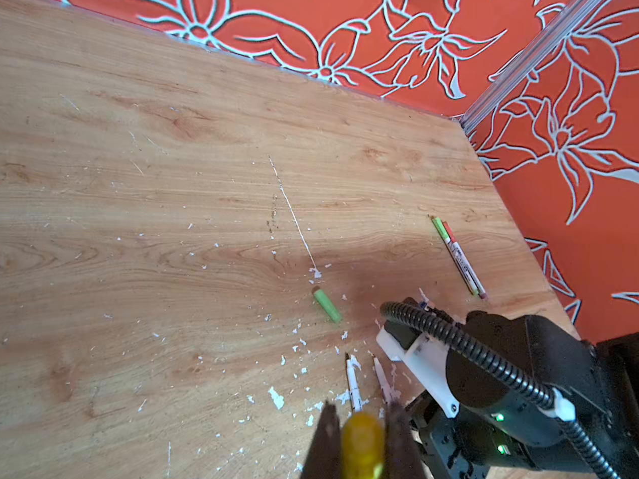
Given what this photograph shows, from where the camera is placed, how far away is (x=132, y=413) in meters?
0.287

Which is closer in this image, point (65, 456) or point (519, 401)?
point (519, 401)

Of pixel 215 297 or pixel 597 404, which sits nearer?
pixel 597 404

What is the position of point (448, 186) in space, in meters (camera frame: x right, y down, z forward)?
(0.268, -0.102, 0.671)

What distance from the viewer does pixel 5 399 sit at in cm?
26.3

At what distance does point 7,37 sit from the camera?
39.7cm

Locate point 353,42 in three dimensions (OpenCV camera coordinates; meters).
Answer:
(0.066, -0.345, 0.621)

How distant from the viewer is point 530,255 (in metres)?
0.691

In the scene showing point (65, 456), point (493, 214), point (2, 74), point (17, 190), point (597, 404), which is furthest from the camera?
point (493, 214)

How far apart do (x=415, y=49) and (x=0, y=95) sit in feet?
2.090

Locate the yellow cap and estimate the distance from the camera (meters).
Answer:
[362,446], 0.079 meters

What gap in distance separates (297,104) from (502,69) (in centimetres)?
56.3

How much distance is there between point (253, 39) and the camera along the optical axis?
1.880ft

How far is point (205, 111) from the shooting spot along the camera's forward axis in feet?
1.556

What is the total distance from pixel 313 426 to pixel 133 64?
0.459 metres

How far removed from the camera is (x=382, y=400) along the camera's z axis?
382 mm

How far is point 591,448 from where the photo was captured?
160 mm

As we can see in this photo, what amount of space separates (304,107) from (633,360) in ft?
1.723
